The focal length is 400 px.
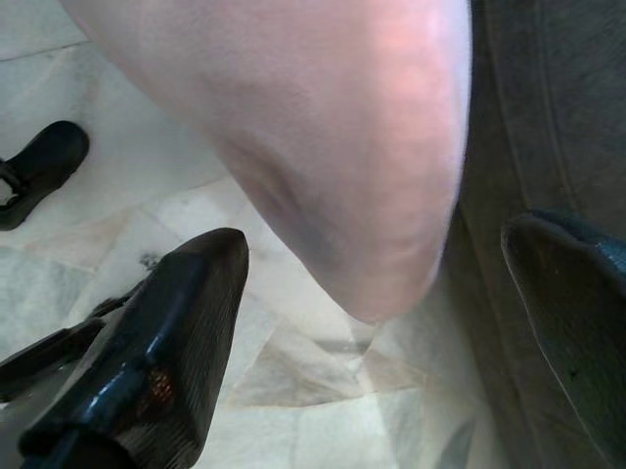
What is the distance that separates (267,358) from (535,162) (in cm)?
52.1

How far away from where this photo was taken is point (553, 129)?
33.0 centimetres

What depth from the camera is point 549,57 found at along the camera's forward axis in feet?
1.035

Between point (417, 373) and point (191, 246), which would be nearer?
point (191, 246)

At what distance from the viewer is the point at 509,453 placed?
68.5cm

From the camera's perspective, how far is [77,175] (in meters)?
0.599

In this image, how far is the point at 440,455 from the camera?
810mm

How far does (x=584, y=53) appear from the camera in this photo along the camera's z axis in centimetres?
30.6

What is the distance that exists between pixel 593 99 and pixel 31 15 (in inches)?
28.34

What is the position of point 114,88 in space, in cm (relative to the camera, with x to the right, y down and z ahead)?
(-30.4, -21.0, 60.1)

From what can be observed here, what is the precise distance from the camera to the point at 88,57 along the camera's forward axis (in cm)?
59.3

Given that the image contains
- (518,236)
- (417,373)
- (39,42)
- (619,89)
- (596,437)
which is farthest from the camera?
(417,373)

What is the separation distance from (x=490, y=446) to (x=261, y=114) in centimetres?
99.4

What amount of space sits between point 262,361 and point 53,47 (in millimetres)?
592

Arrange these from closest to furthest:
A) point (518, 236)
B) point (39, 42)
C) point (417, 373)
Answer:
point (518, 236) < point (39, 42) < point (417, 373)

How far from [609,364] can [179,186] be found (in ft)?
2.043

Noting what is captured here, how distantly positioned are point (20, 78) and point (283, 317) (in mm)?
544

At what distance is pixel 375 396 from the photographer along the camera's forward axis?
75.4 centimetres

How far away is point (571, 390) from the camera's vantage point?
77mm

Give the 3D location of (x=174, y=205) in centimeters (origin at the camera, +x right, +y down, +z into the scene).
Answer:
(-22.0, -3.0, 62.3)

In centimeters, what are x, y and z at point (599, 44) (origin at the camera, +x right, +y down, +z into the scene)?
(22.3, -13.9, 30.2)

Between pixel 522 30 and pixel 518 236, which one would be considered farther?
pixel 522 30

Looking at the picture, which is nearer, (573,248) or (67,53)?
(573,248)
